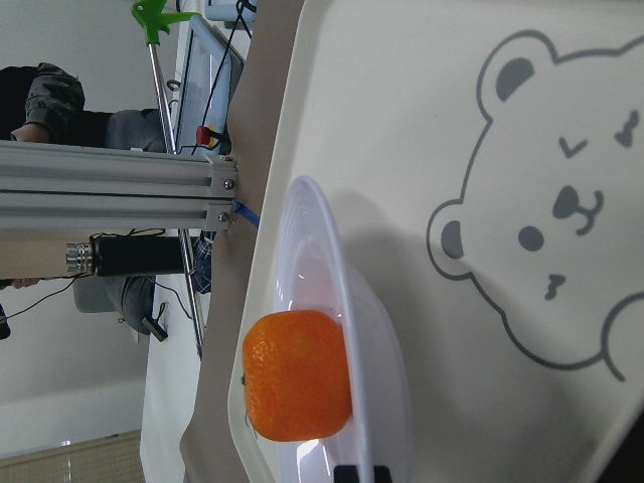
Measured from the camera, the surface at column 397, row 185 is 0.239 metres away.
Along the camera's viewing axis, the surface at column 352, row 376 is 0.155 metres out.
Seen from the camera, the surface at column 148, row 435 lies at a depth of 1.362 metres.
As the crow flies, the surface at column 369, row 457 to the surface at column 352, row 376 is 0.026 metres.
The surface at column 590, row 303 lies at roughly 0.155 metres from the camera.
